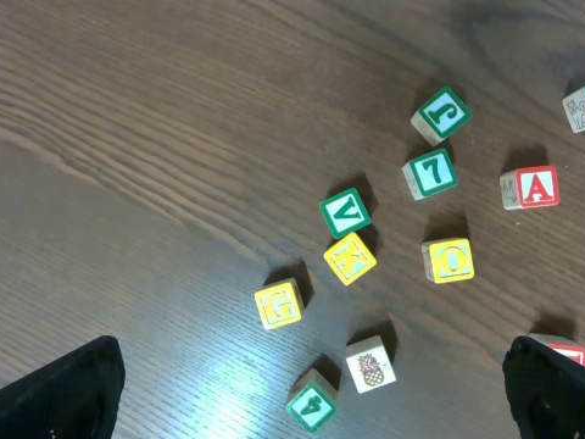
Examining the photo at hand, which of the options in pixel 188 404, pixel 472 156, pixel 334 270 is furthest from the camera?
pixel 188 404

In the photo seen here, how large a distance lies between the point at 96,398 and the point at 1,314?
0.347m

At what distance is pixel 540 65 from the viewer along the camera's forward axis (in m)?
0.315

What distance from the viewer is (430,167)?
29.3cm

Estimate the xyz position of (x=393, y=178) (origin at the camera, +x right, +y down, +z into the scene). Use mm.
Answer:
(84, -34, 326)

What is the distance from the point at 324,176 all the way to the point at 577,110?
0.205 metres

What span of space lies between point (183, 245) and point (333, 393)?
17.5 centimetres

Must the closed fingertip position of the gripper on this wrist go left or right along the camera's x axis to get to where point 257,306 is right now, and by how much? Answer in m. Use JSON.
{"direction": "left", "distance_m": 0.030}

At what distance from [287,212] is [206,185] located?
0.240 ft

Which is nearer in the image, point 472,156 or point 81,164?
point 472,156

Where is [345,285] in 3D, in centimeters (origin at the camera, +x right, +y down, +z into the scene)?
(4.4, 5.5, 32.8)

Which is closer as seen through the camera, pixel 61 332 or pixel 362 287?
pixel 362 287

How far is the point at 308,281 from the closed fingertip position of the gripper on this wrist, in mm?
237

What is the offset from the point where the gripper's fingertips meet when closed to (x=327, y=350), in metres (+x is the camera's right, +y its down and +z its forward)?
(0.026, 0.075, 0.233)

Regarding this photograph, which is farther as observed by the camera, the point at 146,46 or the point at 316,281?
the point at 146,46

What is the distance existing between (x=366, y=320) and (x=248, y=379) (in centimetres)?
11.2

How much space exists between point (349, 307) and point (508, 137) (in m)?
0.192

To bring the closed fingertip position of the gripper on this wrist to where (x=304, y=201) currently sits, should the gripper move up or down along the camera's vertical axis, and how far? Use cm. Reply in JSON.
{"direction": "up", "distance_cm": 4.9}

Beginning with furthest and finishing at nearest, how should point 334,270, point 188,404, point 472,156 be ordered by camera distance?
point 188,404 → point 472,156 → point 334,270

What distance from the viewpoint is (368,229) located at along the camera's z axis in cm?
32.7

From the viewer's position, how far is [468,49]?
1.055 feet

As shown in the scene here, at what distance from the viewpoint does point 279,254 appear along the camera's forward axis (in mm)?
334

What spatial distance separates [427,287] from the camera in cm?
32.0

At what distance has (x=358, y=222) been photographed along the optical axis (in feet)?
0.977

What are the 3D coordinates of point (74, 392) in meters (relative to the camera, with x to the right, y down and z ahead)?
(-0.045, 0.036, 0.083)

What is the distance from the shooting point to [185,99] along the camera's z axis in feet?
1.139

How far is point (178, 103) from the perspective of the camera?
348mm
